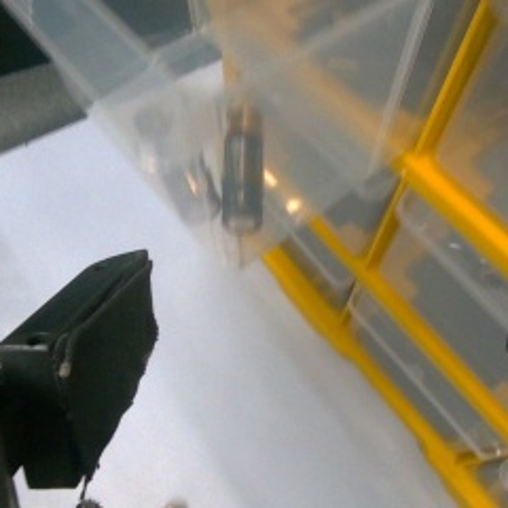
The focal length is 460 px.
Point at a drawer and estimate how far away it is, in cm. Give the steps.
Pixel: (456, 420)
Endpoints: (351, 305), (488, 457)
Size in pixels = sqrt((488 - 351)^2 + (457 - 305)^2) = 205 px
Actual size ≈ 11.0 cm
Distance from the camera = focal length * actual size / size in pixels = 460 * 11.0 / 205 = 24.7 cm
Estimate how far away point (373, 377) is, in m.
0.334
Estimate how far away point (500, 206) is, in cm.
16.6
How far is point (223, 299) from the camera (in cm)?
38.3
